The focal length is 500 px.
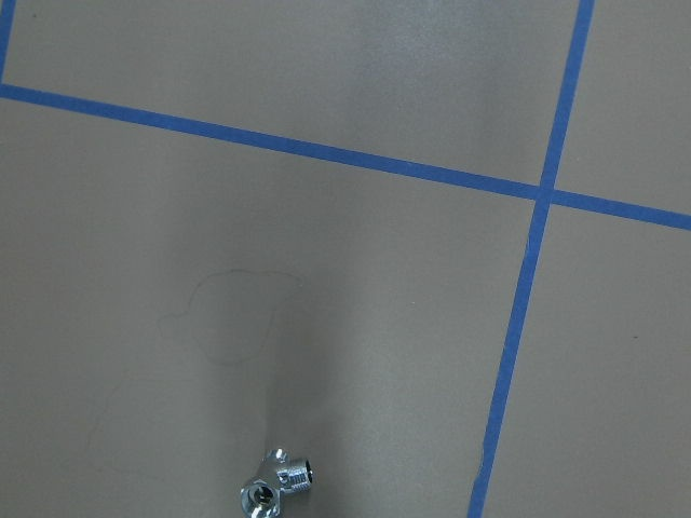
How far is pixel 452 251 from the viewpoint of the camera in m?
0.353

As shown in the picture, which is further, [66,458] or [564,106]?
[66,458]

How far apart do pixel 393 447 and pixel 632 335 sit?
7.35 inches

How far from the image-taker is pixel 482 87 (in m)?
0.348

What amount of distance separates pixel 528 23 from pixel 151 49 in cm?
26.6

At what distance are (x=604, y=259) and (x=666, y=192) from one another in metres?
0.063

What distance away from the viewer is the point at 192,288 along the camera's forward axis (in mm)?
360

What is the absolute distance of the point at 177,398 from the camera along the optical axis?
0.364 metres

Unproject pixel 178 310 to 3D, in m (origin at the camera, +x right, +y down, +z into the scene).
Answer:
(-0.121, 0.038, 0.361)

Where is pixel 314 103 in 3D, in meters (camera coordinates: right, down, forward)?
(-0.022, -0.109, 0.353)

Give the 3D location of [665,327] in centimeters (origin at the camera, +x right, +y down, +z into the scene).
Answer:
(22.5, 4.9, 34.9)

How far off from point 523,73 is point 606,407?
24.2cm

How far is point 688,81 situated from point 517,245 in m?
0.162

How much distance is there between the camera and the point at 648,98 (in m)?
0.344

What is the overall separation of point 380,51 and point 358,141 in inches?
2.55

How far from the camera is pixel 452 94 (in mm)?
349

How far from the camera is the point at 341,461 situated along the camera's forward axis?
0.361m

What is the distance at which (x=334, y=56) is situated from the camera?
0.351 meters

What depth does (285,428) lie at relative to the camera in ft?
1.187
